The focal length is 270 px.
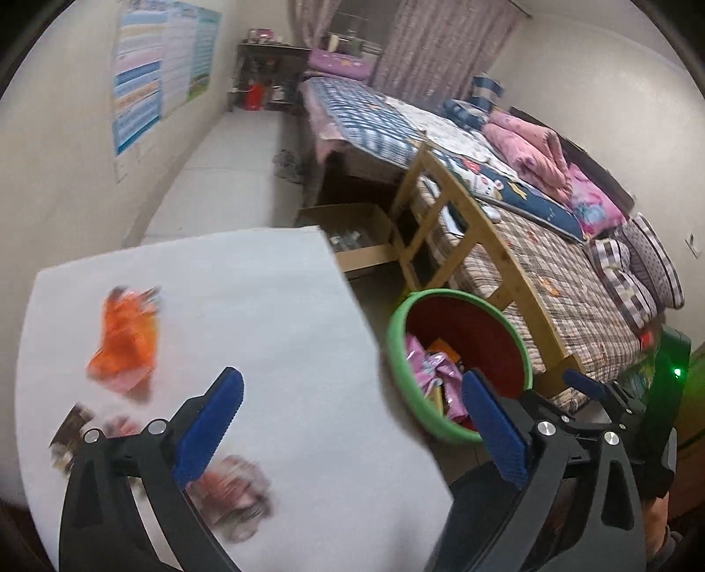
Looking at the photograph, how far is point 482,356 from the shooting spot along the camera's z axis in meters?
0.440

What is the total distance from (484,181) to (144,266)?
1154mm

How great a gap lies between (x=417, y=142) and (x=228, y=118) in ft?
6.102

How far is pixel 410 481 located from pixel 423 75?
3.356 metres

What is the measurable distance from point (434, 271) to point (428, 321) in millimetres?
309

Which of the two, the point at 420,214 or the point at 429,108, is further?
the point at 429,108

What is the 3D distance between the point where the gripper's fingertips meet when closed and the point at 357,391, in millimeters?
180

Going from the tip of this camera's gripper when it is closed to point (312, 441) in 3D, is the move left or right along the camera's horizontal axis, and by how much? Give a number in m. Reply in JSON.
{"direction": "left", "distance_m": 0.041}

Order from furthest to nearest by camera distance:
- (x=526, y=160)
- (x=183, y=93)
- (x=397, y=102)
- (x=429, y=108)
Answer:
(x=429, y=108) > (x=397, y=102) > (x=526, y=160) > (x=183, y=93)

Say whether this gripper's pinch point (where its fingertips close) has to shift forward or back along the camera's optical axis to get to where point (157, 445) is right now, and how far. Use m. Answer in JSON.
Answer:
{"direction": "back", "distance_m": 0.077}

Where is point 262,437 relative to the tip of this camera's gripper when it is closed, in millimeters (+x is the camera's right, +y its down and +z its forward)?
(-89, 104, 104)

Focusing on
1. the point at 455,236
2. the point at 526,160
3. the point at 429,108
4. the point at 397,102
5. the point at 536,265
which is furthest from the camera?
the point at 429,108

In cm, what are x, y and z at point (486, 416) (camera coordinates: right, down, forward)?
(5.1, 4.6, 8.8)

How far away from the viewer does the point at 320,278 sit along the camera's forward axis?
382 millimetres

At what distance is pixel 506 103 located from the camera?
2.207 meters

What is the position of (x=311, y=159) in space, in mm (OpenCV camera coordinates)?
(-180, -596, 1061)

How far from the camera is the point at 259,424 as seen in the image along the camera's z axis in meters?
0.241

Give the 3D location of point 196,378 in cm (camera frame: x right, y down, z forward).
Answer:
(-16.7, 8.6, 24.6)

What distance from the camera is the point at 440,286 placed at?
0.673 meters

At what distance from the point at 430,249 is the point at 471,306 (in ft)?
1.111

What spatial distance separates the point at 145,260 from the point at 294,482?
34.8 centimetres

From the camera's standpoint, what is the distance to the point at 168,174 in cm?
100.4

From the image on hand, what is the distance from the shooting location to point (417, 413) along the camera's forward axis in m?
0.271

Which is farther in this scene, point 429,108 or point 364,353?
point 429,108

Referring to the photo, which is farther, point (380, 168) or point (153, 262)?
point (380, 168)

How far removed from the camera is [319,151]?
80.6 cm

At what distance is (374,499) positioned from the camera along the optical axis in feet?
0.729
